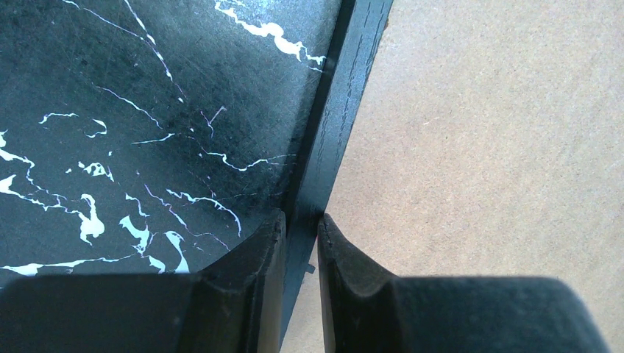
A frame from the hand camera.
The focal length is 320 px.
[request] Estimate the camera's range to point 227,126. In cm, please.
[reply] Close to 13.6 centimeters.
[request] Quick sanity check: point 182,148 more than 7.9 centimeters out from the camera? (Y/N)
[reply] Y.
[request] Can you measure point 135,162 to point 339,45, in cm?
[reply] Roughly 9.8 centimeters.
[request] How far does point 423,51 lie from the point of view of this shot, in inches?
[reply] 5.4 inches from the camera.
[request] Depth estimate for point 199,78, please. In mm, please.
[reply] 127 millimeters or so.
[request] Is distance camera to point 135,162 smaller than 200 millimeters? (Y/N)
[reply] Y.
